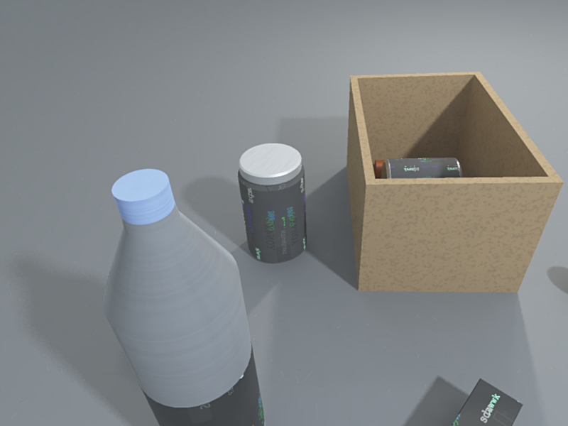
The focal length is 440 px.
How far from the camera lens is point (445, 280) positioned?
54.9 cm

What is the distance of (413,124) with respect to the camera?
73.3cm

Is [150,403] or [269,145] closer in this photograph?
[150,403]

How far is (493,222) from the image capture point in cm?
48.7

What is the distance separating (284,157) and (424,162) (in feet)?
0.778

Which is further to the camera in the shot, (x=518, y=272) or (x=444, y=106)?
(x=444, y=106)

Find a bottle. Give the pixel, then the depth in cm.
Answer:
(179, 312), 25.0 cm

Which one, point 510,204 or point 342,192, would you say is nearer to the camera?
point 510,204

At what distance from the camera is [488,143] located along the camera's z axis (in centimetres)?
62.2

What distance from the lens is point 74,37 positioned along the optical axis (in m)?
1.543

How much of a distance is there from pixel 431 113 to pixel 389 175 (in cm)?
15.2

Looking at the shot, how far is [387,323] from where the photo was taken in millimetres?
529

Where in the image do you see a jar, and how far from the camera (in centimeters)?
(273, 201), 54.4 centimeters

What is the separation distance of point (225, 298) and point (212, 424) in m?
0.117

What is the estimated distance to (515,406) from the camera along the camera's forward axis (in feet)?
1.308

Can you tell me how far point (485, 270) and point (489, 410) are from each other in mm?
184

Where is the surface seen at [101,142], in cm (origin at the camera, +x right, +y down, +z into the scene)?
(-38.8, -15.0, 92.8)

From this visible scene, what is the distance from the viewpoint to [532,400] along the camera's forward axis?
0.446 metres

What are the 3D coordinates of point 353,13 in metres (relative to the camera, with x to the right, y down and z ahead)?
(0.250, -0.723, 1.581)
